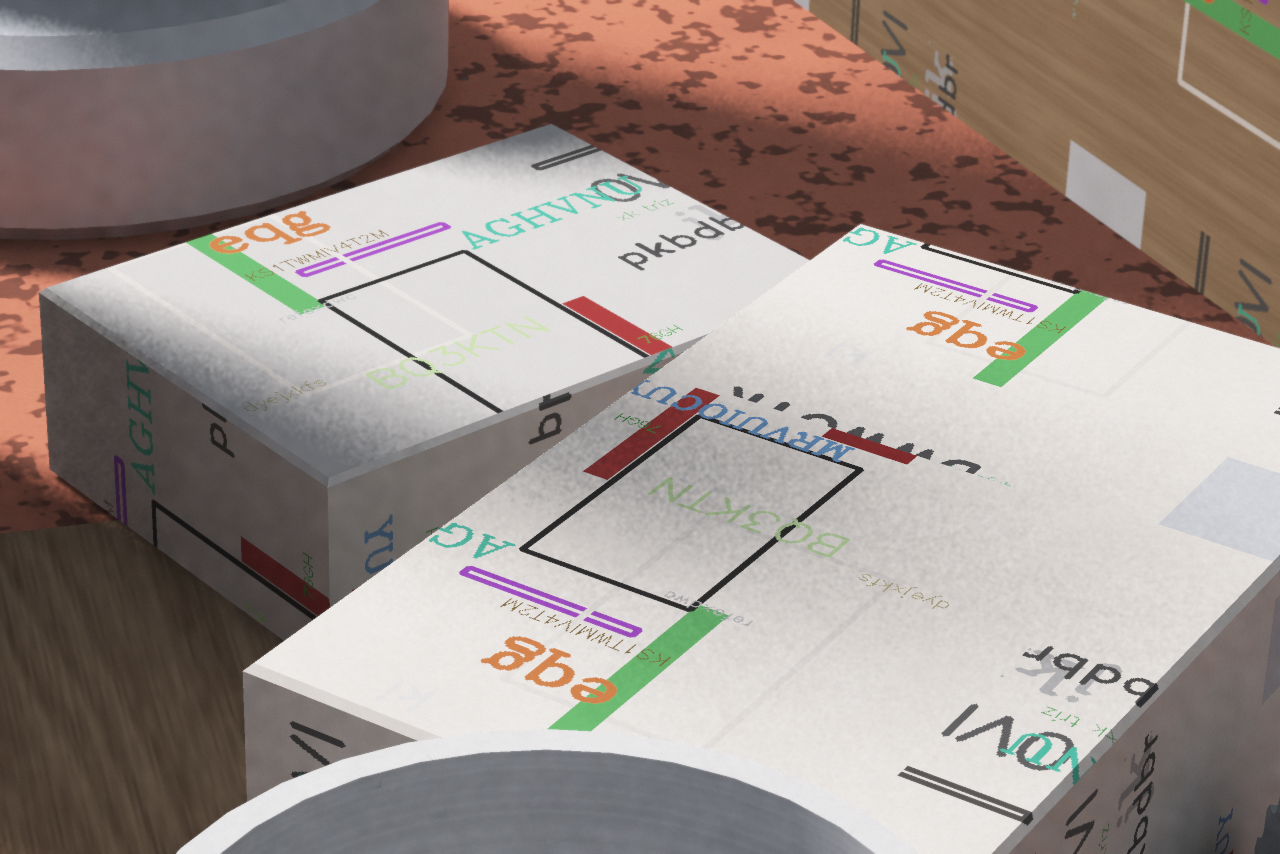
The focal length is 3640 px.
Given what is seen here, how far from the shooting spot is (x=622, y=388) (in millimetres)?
483

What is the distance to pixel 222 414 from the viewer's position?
47.0cm

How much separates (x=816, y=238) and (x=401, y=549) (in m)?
0.139

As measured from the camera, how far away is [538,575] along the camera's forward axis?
0.368 m

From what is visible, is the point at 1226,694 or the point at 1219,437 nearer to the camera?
the point at 1226,694

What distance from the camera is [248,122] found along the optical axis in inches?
22.61

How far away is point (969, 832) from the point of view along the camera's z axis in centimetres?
33.1

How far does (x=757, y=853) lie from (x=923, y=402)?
0.361 feet

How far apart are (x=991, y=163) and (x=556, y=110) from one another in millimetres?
75

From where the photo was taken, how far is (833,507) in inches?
15.01

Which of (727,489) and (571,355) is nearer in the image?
(727,489)

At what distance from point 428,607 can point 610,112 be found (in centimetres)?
27.3

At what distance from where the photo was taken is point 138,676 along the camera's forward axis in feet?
1.537

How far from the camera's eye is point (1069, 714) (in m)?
0.349

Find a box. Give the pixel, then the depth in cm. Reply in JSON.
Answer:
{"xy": [377, 358], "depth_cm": 48.3}

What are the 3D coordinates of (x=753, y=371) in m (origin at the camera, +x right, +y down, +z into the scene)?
(0.013, -0.006, 0.407)

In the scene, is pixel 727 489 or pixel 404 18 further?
pixel 404 18

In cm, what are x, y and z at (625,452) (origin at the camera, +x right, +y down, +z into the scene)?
(-0.2, 0.3, 39.0)
